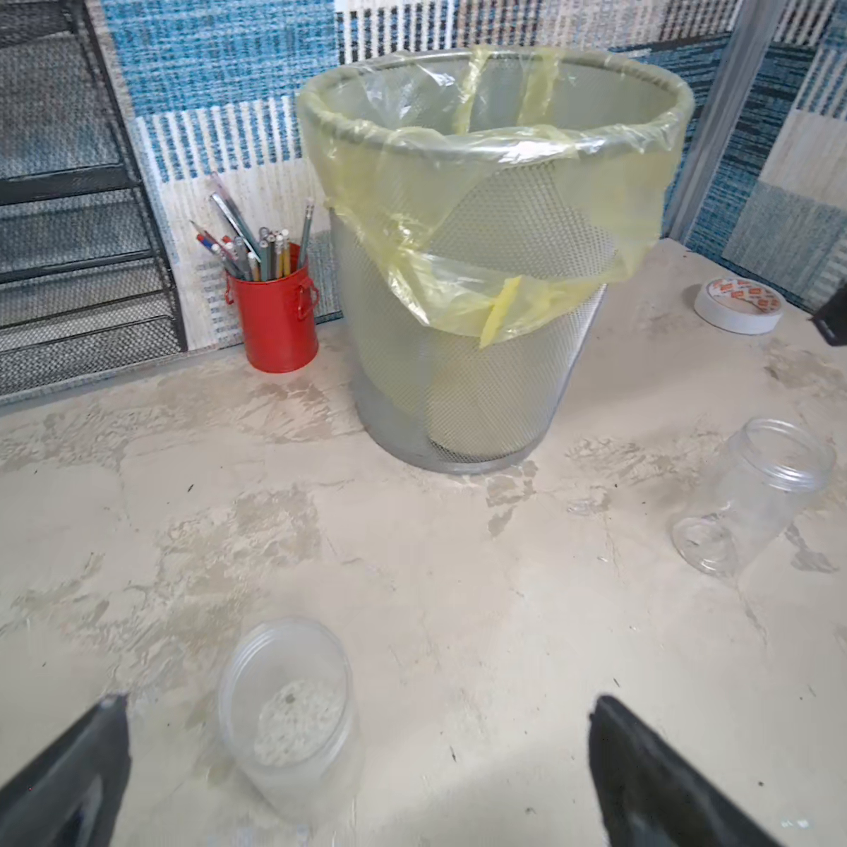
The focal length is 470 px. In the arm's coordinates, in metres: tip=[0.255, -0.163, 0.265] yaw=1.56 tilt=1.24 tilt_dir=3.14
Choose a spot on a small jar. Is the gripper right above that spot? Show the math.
Small jar: pixel (771, 469)
Going straight down, the gripper lands at: (384, 827)
Offset right in the picture ≈ 0.262 m
Offset up in the picture ≈ 0.161 m
Picture right, in the arm's axes = (cos(yaw), sin(yaw)) = (cos(1.56), sin(1.56)) = (0.011, 1.000)
Picture up, in the arm's axes = (-sin(yaw), cos(yaw)) = (-1.000, 0.011)
Move = offset right * picture right + offset up * picture up = 0.262 * (0.011, 1.000) + 0.161 * (-1.000, 0.011) = (-0.158, 0.264) m
Goal = tip + move = (0.255, -0.163) + (-0.158, 0.264) = (0.097, 0.101) m
Distance to move = sqrt((-0.158)^2 + 0.264^2) = 0.308 m
Lined up (within 0.02 m)? 0.308 >= 0.02, so no
